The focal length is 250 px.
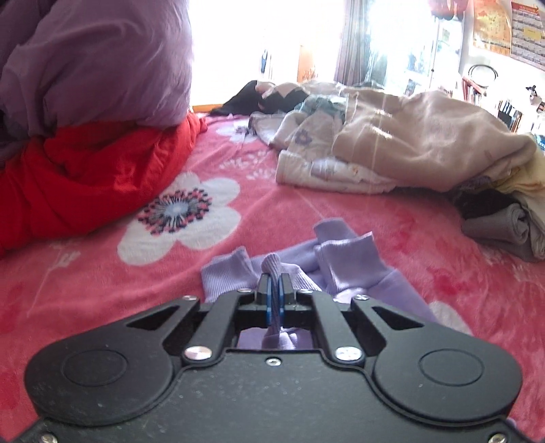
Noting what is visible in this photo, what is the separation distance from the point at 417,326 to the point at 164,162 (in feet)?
1.449

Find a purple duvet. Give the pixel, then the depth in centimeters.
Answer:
(95, 61), 23.1 centimeters

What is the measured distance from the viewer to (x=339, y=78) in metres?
1.882

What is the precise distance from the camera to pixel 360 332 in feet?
0.268

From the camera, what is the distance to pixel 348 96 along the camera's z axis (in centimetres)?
57.1

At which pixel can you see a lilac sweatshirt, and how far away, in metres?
(350, 262), 0.255 metres

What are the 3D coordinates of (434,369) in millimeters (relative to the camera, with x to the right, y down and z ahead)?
(41, 38, 47)

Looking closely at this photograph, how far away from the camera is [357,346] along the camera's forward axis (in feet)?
0.203

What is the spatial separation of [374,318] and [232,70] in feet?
10.759

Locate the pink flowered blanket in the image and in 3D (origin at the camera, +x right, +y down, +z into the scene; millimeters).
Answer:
[102,272], at (-207, 63, 252)

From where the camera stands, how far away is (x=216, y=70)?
8.678ft

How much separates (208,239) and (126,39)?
1.031ft

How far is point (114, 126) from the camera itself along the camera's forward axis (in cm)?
33.1

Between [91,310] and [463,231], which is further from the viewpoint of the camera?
[463,231]

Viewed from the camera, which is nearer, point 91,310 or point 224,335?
point 224,335

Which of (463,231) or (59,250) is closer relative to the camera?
(59,250)

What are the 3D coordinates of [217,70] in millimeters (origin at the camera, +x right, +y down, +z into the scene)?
(-678, -1816, 2653)

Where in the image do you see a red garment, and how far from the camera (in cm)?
[85,177], 29.6 cm

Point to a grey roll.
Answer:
(504, 231)

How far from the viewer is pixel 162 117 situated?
39.5 cm

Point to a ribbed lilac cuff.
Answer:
[272, 263]

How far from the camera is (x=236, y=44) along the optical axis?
2.518 metres

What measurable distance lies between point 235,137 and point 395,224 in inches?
18.47
